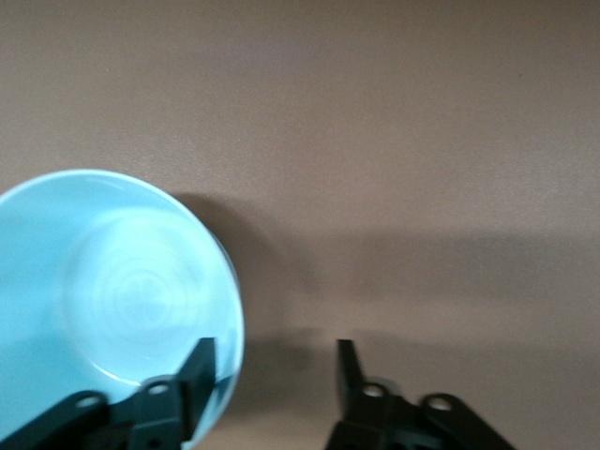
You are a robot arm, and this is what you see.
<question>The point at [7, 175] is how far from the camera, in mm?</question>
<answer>183 mm</answer>
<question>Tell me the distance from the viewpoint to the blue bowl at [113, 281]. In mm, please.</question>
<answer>176 mm</answer>
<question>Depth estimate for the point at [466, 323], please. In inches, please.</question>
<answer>6.8 in</answer>
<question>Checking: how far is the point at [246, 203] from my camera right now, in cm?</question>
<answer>17.6 cm</answer>
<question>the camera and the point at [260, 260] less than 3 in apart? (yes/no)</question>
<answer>no</answer>
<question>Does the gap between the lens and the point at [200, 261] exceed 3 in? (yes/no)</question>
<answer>yes</answer>
